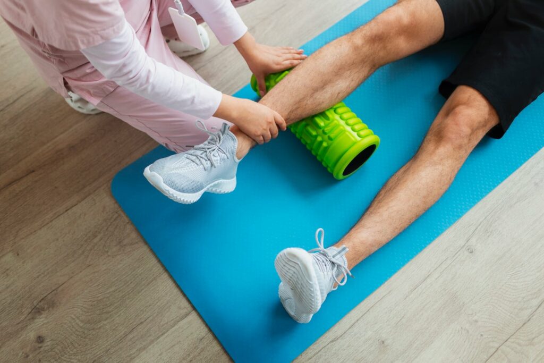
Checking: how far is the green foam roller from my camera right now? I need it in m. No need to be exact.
1.4 meters.
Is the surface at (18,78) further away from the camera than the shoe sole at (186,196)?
Yes.
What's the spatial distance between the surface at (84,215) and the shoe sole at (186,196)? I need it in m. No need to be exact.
0.4 meters.
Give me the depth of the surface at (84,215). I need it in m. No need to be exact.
1.5 meters.
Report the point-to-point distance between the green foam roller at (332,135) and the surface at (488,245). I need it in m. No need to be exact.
0.4 meters.
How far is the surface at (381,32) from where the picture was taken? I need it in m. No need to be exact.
1.4 meters.
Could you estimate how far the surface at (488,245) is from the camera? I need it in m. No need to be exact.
1.4 meters.
